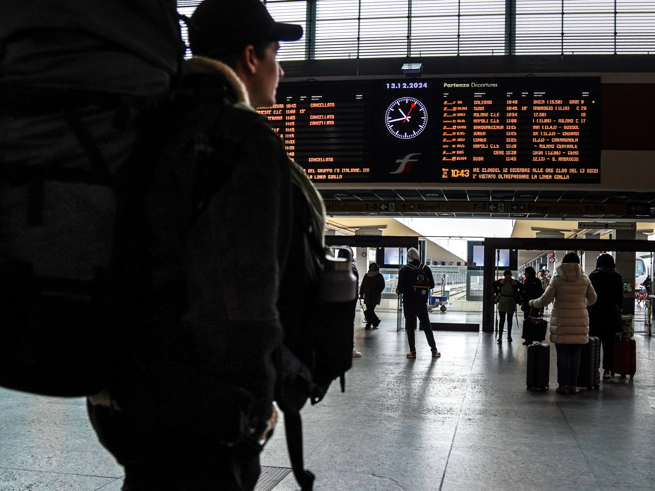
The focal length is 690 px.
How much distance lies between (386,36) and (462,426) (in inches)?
330

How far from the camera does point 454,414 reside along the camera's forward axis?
621 cm

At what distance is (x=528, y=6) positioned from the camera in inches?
474

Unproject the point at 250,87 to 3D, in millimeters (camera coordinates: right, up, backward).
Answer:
(-172, 354, -1542)

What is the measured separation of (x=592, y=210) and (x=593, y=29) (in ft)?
16.5

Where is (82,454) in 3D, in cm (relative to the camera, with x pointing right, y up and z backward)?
(-162, -139, -456)

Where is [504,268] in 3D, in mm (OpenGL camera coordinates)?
(4782, -633, -18812)

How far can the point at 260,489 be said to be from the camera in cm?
385

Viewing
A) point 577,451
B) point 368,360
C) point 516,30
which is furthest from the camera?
point 516,30

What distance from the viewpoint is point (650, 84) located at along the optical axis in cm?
1183

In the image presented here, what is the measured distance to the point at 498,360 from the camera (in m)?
10.7

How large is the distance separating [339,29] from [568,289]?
278 inches

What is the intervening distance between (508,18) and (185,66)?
11.7 m

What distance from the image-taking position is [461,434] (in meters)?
5.41

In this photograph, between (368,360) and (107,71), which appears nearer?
(107,71)

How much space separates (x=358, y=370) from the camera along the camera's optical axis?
904 centimetres

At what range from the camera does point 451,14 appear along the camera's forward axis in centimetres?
1214

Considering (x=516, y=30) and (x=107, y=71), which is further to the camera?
(x=516, y=30)

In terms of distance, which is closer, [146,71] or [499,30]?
[146,71]

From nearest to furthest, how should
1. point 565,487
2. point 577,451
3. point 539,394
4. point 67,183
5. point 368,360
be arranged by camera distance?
point 67,183 < point 565,487 < point 577,451 < point 539,394 < point 368,360

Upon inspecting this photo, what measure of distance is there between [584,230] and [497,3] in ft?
49.8

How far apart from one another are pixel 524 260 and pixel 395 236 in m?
22.0

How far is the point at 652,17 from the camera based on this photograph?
465 inches
